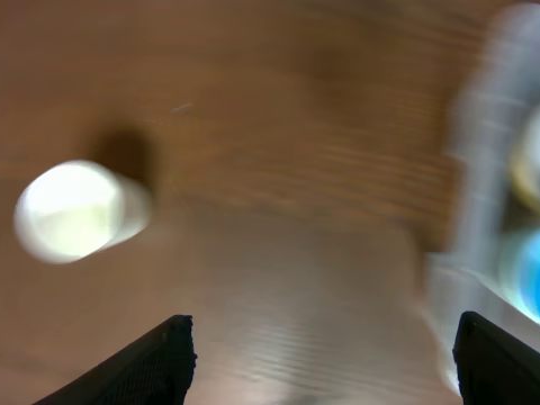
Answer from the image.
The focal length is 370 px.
Compared with the jaws, the cream cup is off to the left.
The along-axis distance from the fingertips to the cream cup works out to 20.4 cm.
